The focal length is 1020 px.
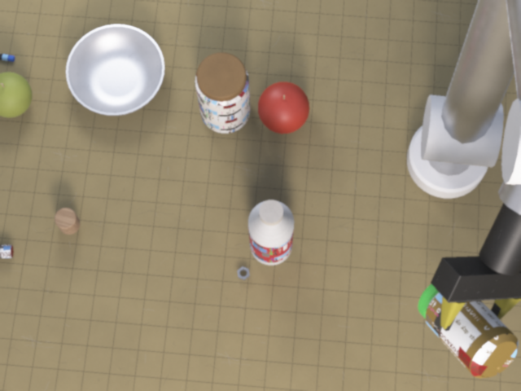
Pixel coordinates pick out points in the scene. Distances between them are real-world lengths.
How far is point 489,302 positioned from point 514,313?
0.035 m

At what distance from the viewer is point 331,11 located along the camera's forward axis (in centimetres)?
153.4

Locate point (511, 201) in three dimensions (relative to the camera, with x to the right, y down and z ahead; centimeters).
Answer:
(25.3, 0.6, 103.1)

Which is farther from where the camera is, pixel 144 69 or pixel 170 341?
pixel 144 69

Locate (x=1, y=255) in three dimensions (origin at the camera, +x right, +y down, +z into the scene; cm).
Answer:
(-35.8, 8.3, 141.3)

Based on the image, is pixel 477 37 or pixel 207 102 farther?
pixel 207 102

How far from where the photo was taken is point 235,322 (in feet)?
4.583

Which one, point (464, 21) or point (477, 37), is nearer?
point (477, 37)

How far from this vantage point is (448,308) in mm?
1084

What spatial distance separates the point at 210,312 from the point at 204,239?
10.4 cm

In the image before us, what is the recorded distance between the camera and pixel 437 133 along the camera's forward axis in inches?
51.40

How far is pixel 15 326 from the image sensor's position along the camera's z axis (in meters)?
1.399

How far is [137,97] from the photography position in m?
1.489

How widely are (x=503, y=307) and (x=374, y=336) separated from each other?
0.293 metres

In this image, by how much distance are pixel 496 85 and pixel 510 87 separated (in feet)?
1.095

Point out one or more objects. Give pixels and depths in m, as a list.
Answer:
- bowl (115, 70): 1.505 m
- cylinder (67, 221): 1.406 m

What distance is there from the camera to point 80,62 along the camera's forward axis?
1495mm

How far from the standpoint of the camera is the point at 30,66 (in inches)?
59.54
